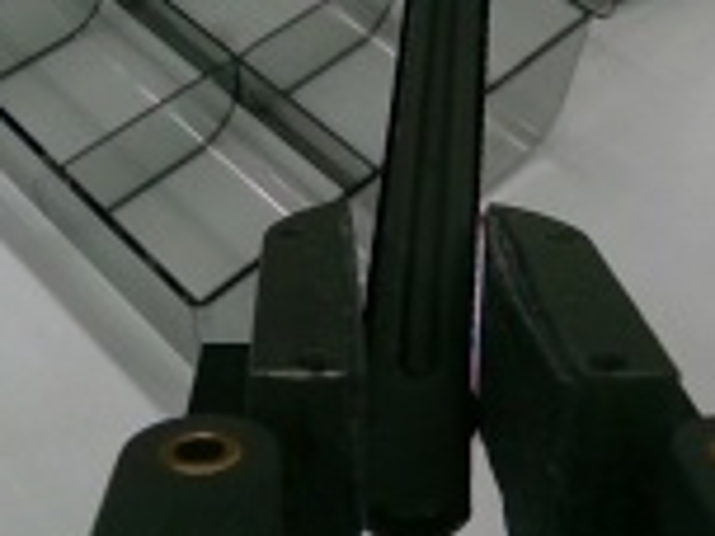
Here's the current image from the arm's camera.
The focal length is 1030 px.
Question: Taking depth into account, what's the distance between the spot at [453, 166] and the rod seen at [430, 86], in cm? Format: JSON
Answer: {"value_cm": 1.5}

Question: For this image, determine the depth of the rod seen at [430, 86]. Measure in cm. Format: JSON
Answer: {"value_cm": 12.5}

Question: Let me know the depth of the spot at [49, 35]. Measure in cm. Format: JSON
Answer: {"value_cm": 28.2}

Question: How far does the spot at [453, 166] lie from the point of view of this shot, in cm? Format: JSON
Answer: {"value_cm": 11.5}

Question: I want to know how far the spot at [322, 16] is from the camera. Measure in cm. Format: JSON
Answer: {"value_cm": 26.9}

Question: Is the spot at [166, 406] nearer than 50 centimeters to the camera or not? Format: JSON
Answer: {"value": true}

